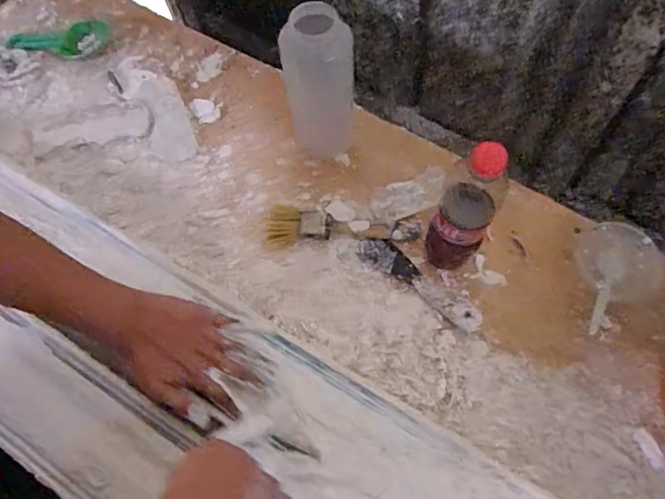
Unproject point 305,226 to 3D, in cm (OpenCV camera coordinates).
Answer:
(-3.6, -3.1, 68.0)

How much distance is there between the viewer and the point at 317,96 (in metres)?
0.767

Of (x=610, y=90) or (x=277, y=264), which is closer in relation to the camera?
(x=277, y=264)

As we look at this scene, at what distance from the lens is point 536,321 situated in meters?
0.641

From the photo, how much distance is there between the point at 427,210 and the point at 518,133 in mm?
719

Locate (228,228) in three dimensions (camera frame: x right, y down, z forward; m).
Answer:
(-0.139, -0.028, 0.689)

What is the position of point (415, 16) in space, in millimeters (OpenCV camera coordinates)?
(201, -565, 1224)

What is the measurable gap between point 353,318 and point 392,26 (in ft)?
2.997

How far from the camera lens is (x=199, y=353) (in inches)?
20.74

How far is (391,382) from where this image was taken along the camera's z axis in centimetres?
59.6

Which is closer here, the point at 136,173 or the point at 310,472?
the point at 310,472

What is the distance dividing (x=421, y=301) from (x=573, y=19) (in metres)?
0.722

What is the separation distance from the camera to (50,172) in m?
0.724

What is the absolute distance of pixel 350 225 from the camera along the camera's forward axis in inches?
26.76

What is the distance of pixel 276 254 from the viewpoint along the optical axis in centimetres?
67.0

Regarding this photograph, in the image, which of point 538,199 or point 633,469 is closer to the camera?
point 633,469

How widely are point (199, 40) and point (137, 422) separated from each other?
597mm

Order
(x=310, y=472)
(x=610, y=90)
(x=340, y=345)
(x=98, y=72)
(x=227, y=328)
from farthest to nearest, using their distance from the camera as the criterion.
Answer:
(x=610, y=90) > (x=98, y=72) > (x=340, y=345) > (x=227, y=328) > (x=310, y=472)

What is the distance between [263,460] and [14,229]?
282mm

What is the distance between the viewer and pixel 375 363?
23.93 inches

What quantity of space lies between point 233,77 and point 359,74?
2.280ft

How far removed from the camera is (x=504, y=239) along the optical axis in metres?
0.673

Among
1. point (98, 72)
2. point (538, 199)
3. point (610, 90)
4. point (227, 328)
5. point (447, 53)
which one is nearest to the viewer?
point (227, 328)
